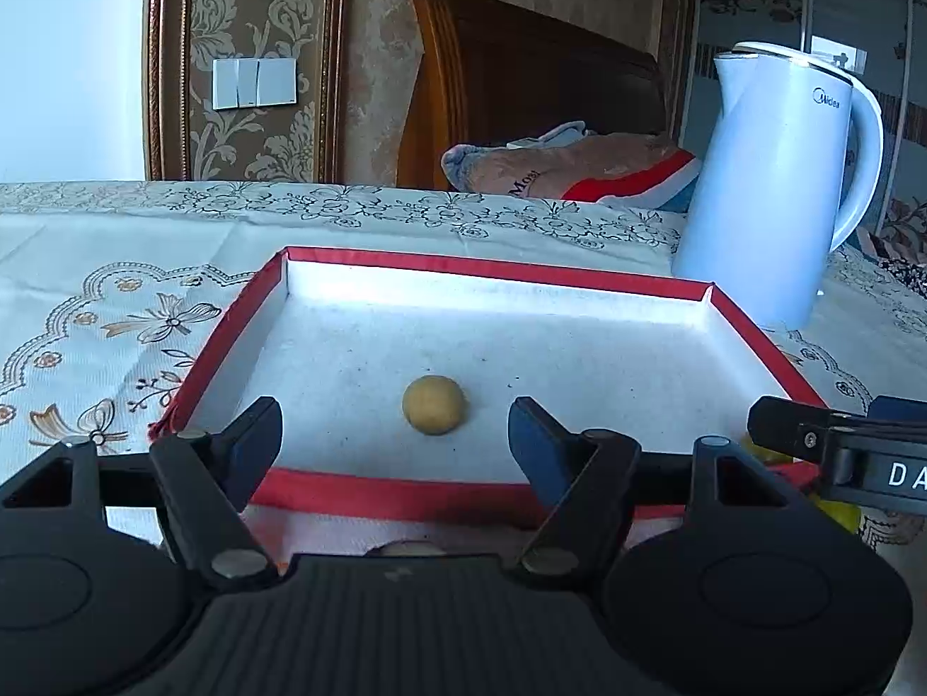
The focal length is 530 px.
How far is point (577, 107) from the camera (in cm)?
167.0
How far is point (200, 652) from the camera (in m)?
0.042
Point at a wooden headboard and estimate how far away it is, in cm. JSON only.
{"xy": [505, 72], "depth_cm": 134.2}
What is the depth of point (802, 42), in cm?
244.1
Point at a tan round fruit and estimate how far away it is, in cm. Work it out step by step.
Pixel: (434, 398)
Edges: (402, 404), (465, 404)
Size in pixels = 465 - 402 = 63 px
Real size: about 2.9 cm
Distance from the camera = focal length * real size / size in pixels = 530 * 2.9 / 63 = 24.4 cm
